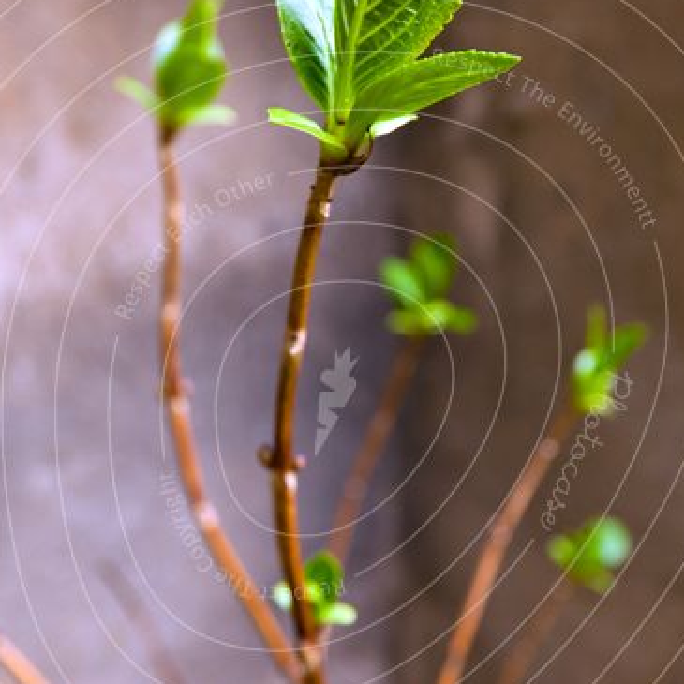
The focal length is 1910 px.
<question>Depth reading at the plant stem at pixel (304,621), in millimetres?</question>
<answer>approx. 574 mm</answer>
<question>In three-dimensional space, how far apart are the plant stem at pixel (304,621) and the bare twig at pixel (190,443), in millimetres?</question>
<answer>approx. 123 mm</answer>
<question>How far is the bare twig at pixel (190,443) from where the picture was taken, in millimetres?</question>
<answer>approx. 676 mm</answer>
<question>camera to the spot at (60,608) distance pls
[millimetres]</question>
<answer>approx. 867 mm</answer>
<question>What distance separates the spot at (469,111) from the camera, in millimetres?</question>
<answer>approx. 860 mm</answer>
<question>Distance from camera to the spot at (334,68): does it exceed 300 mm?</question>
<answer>yes</answer>
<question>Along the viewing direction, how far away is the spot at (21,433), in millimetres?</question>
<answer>approx. 822 mm</answer>
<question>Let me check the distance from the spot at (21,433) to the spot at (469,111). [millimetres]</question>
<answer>approx. 246 mm</answer>
